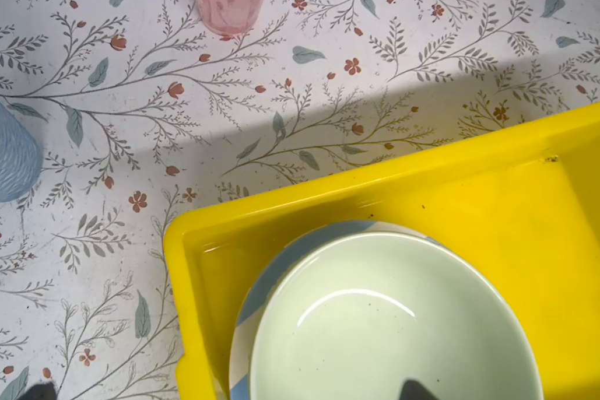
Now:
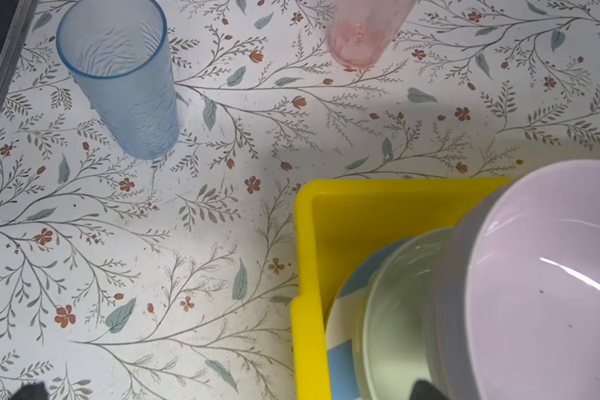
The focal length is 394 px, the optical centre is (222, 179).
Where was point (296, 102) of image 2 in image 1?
[172, 90]
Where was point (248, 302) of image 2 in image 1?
[154, 337]
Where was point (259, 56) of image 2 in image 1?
[122, 42]
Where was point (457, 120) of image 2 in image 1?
[347, 75]
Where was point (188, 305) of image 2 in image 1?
[88, 358]
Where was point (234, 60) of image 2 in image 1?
[93, 53]
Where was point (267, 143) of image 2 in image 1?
[147, 148]
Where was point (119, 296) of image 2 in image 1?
[9, 369]
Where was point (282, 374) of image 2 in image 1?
out of view
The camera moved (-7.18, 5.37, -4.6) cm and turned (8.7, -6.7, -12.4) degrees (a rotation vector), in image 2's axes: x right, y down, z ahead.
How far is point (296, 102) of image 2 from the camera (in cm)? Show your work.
In image 1: (172, 90)
Lens distortion: small
Without the rotation = (172, 90) rotated by (-8.7, 6.7, 12.4) degrees = (232, 148)
Disparity in x = 232 - 296 = -64 px
Pixels from centre = 232 - 222 = 10 px
Depth = (focal length × move right - pixels from centre × move ahead) / disparity = (394 × (-7.18) - 10 × (-4.6)) / (-64) = (-2828.92 - (-46)) / (-64) = -2782.92 / (-64) = 43.5 cm
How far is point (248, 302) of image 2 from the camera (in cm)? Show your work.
In image 1: (154, 337)
Lens distortion: small, but non-square pixels can throw off triangulation
Depth by eye ≈ 35.2 cm
